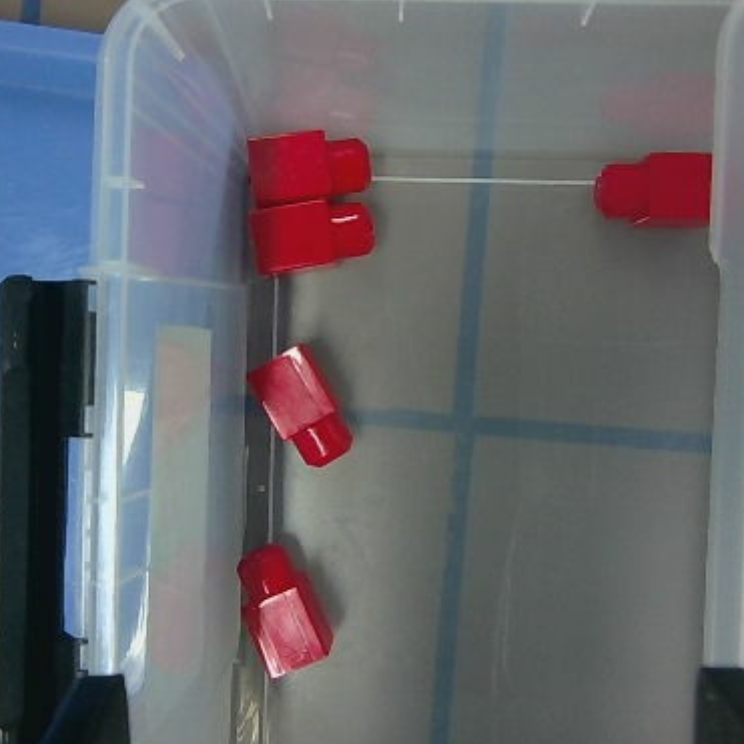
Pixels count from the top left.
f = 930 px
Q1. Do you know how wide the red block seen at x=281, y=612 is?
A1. 35mm.

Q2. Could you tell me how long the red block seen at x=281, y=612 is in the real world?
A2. 57mm.

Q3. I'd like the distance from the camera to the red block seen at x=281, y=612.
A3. 440mm.

